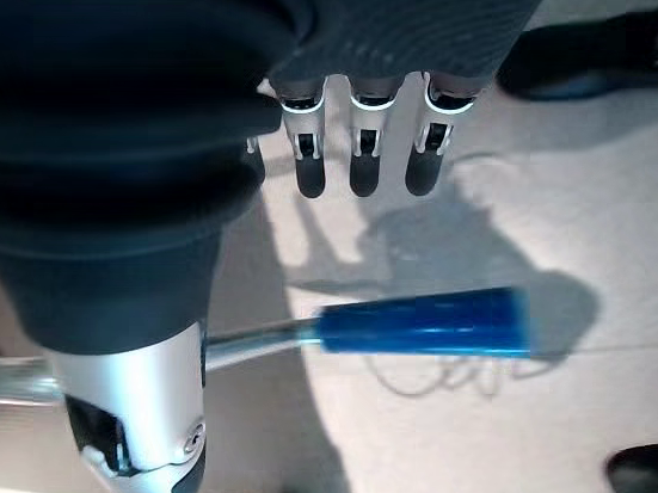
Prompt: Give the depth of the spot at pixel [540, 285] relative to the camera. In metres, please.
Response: 0.459

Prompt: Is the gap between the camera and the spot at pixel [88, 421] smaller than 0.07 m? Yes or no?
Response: No

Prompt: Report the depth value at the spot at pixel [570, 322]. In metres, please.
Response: 0.453

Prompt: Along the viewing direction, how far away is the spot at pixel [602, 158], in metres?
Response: 0.438

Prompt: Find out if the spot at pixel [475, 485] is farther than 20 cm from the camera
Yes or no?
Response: Yes

